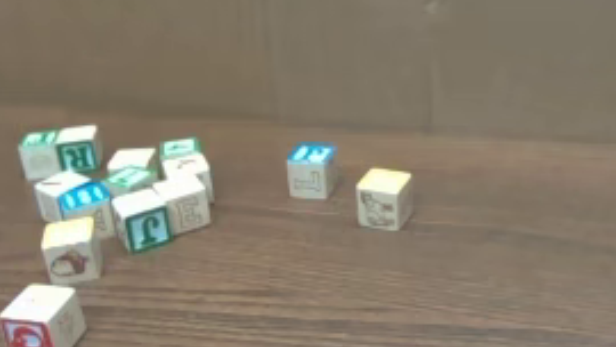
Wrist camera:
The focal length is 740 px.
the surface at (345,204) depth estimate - 540 millimetres
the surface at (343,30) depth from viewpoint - 641 millimetres
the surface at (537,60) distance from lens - 585 millimetres
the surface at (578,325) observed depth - 393 millimetres
